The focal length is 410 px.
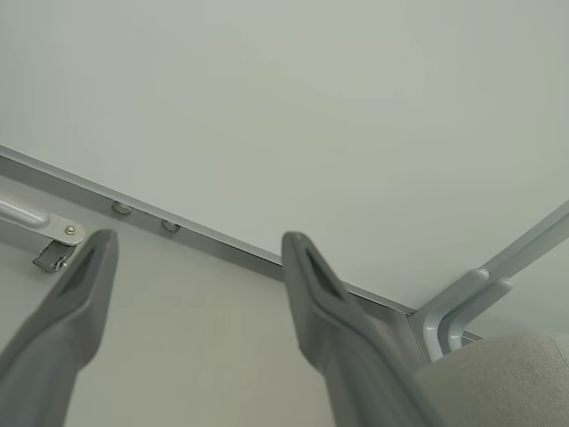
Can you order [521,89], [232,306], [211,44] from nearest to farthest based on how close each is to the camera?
[211,44], [521,89], [232,306]

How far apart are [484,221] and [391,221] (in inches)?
6.21

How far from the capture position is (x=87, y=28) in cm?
48.6

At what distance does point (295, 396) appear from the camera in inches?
26.87

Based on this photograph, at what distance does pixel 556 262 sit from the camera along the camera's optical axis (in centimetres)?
88.4

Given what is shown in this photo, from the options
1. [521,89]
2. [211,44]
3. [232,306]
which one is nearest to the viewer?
[211,44]

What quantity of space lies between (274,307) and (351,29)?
0.499 meters

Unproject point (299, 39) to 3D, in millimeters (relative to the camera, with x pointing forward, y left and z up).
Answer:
(542, -19, 223)

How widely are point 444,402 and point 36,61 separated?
73.6 cm

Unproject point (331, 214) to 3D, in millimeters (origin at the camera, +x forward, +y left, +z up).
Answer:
(742, -78, -2)

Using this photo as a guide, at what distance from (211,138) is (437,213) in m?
0.408

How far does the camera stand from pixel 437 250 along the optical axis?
82.6 cm

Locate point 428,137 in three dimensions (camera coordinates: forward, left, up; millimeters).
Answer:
(664, -207, 112)

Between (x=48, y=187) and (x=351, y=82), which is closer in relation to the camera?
(x=351, y=82)

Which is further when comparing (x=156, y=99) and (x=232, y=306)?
(x=232, y=306)

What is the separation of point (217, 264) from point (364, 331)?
735mm

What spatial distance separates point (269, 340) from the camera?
29.01 inches

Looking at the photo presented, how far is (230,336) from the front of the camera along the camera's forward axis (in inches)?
27.10

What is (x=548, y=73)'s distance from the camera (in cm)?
61.7

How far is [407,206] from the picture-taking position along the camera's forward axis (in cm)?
74.8

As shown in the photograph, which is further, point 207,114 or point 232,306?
point 232,306

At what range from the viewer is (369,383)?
0.237 feet

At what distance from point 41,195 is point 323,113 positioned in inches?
19.53
